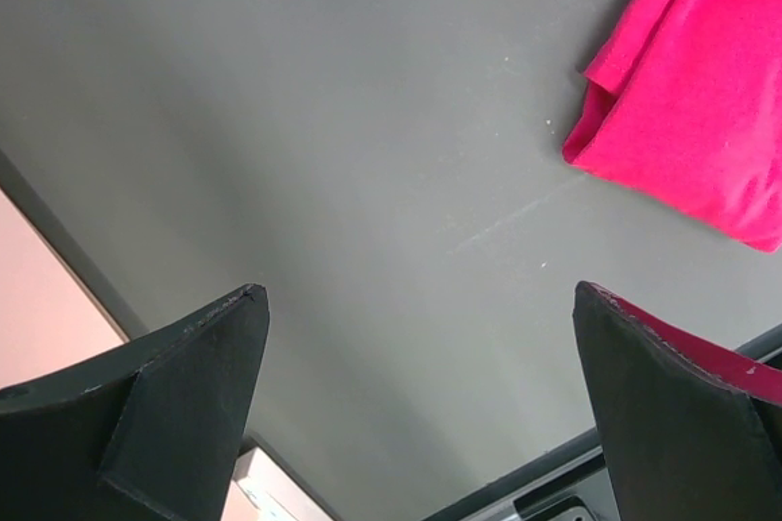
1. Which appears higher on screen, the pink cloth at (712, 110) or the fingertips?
The pink cloth at (712, 110).
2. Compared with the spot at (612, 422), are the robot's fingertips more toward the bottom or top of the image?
Top.
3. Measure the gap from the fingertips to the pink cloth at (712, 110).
Roughly 240 mm.
